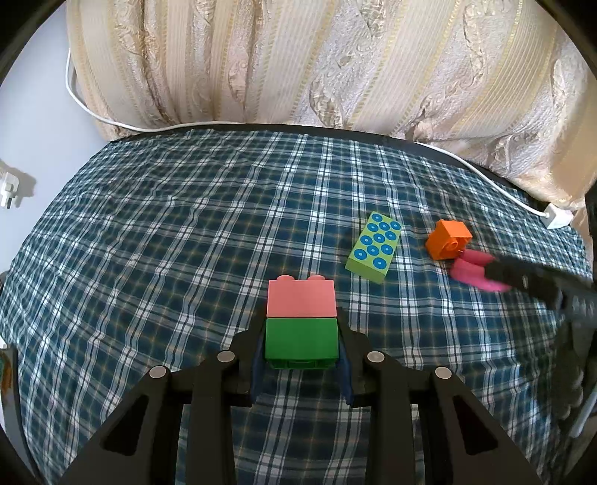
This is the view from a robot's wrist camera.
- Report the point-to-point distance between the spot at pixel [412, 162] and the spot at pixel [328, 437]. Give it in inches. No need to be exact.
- 13 inches
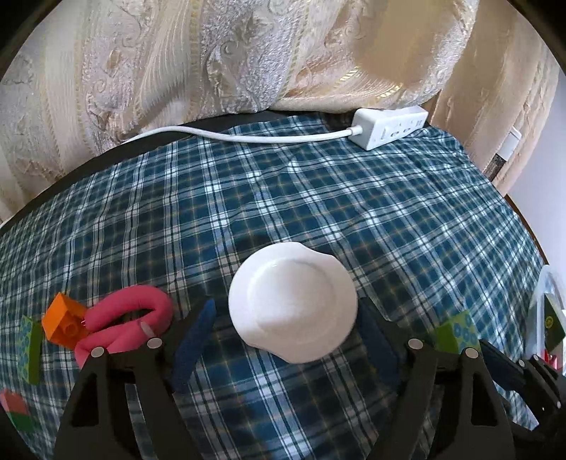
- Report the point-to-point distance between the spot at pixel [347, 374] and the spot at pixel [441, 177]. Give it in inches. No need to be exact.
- 10 inches
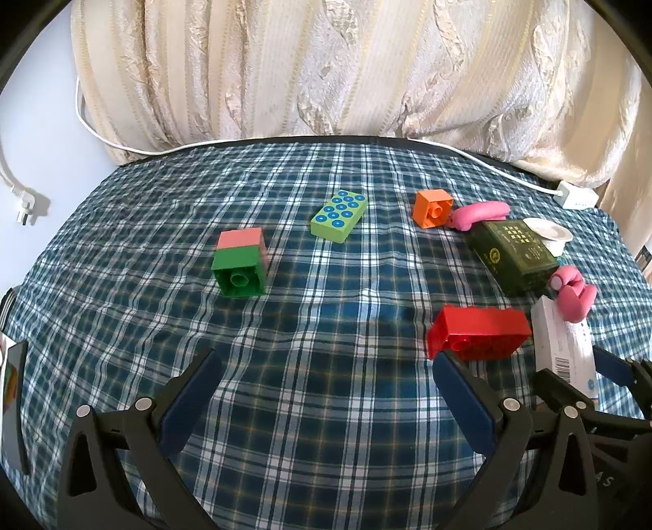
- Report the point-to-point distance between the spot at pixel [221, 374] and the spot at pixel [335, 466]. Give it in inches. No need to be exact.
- 3 inches
